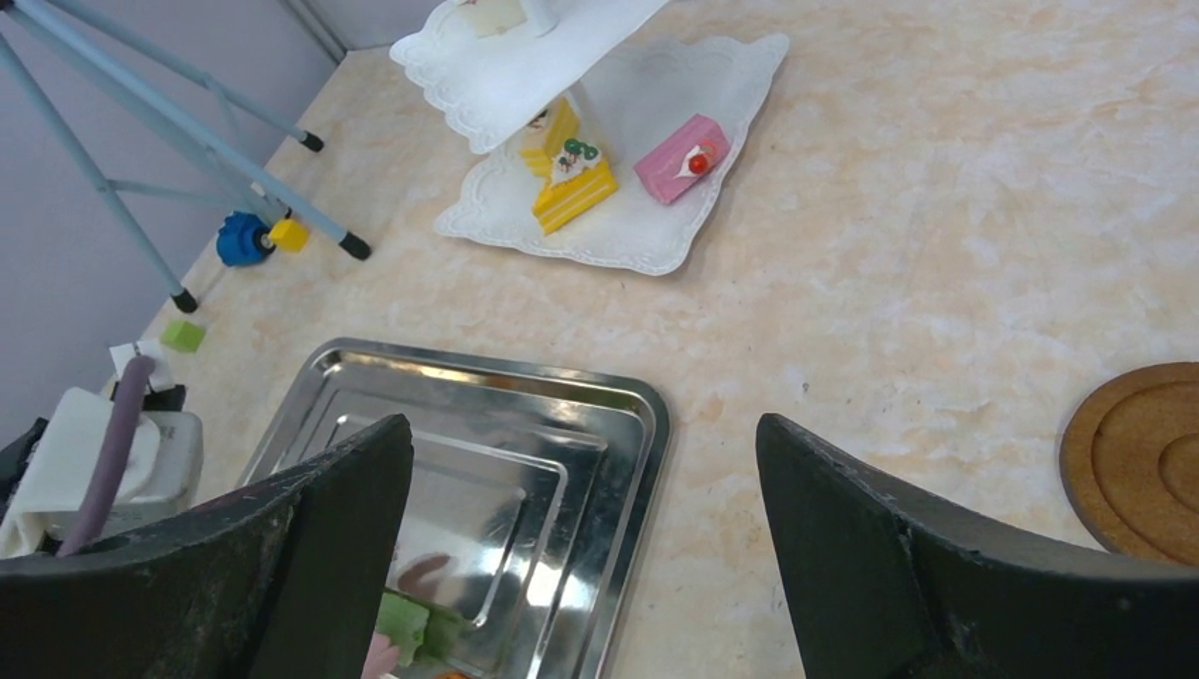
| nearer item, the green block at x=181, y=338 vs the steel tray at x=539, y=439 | The steel tray. |
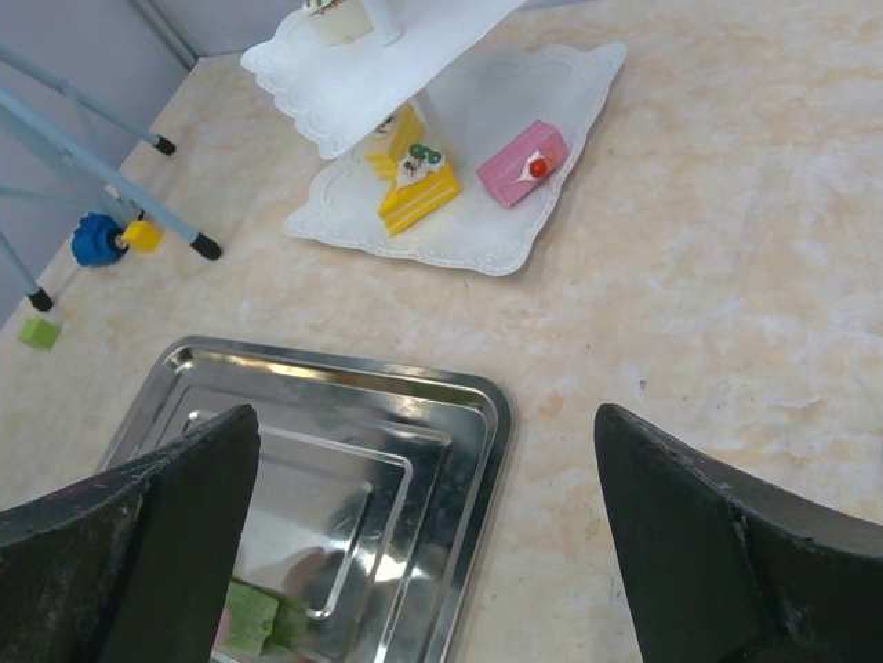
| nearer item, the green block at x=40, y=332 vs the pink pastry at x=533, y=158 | The pink pastry. |
